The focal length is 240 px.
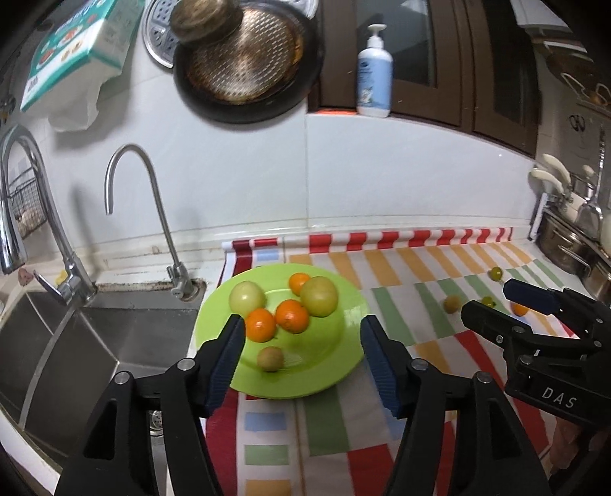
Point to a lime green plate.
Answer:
(344,343)

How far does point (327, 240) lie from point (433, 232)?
8.99 inches

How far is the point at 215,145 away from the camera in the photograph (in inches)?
13.03

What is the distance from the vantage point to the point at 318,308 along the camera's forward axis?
0.283m

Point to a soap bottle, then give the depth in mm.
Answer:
[374,76], 290 mm

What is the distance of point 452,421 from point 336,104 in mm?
514

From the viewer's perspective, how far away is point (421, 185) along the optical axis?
1.326ft

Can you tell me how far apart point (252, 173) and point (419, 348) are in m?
0.362

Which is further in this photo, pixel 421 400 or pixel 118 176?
pixel 118 176

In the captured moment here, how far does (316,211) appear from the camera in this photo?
41.8cm

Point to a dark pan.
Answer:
(244, 60)

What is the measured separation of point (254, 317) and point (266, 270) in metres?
0.120

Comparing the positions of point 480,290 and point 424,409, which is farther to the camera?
point 480,290

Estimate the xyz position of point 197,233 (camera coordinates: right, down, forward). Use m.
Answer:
(-0.200, -0.049, 0.411)

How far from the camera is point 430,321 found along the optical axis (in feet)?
0.945

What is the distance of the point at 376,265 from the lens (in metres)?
0.402

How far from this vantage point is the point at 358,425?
7.13 inches

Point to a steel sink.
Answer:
(76, 343)

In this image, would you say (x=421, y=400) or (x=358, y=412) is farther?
(x=358, y=412)

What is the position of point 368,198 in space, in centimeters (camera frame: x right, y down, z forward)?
(12.1, -11.3, 41.2)

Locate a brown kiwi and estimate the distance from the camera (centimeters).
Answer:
[270,359], 22.5 centimeters

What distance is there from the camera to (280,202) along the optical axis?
401 millimetres
